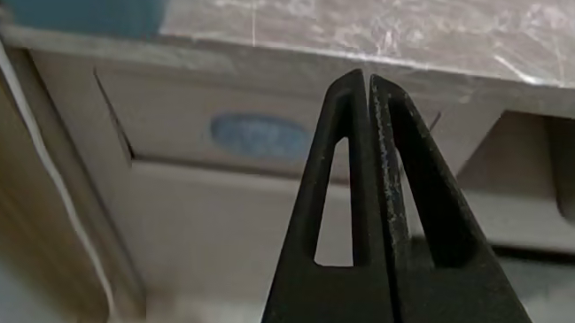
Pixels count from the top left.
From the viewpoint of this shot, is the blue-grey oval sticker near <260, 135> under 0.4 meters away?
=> No.
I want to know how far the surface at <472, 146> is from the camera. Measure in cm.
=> 55.4 centimeters or so.
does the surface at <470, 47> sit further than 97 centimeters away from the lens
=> No.
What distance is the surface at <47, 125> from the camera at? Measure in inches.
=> 21.4 inches, roughly.
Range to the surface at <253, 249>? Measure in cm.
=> 89.3 centimeters or so.
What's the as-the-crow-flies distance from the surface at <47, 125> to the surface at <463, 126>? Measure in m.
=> My estimate is 0.383 meters.
